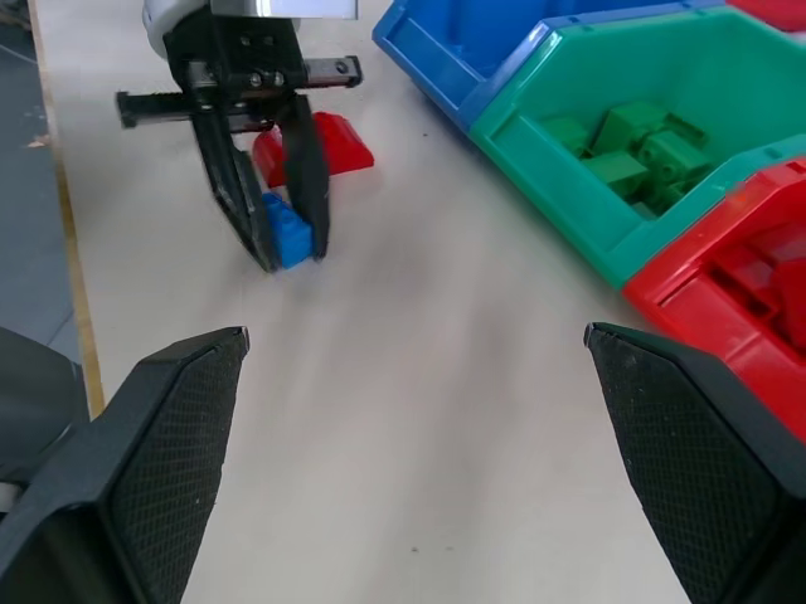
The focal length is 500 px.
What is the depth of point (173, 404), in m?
0.07
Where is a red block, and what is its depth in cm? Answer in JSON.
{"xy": [348, 154], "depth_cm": 27.0}
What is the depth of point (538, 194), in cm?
24.0
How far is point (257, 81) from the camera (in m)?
0.21
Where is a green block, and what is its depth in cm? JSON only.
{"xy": [617, 169], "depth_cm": 24.9}
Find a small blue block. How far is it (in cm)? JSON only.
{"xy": [292, 232], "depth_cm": 21.8}
